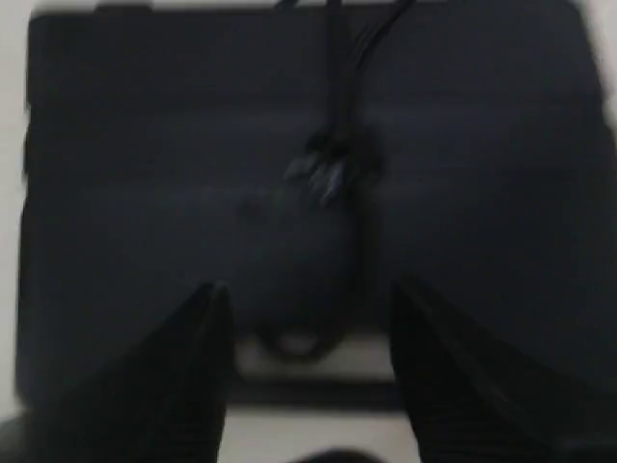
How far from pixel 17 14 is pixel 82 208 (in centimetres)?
14.9

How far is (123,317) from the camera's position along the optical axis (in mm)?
253

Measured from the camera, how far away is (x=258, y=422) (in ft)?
0.82

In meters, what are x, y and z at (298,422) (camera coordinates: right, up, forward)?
(-0.004, -0.110, 0.248)

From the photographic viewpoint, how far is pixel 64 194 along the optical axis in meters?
0.27

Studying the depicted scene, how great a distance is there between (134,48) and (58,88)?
0.05 m

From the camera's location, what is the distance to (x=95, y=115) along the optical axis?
0.28m

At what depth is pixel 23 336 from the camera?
26.1 cm

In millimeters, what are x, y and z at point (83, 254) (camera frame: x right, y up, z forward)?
(-122, -24, 260)

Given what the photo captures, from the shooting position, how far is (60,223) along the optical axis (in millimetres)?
264

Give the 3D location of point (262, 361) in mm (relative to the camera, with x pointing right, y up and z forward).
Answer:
(-23, -80, 252)

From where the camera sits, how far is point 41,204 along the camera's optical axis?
10.50 inches

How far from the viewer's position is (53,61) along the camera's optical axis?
0.944 feet

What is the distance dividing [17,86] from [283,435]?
263 mm

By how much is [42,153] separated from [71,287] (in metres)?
0.08

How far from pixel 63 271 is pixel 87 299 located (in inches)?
0.81

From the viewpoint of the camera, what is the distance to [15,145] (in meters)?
0.29

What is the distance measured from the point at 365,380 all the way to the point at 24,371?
18.6 centimetres
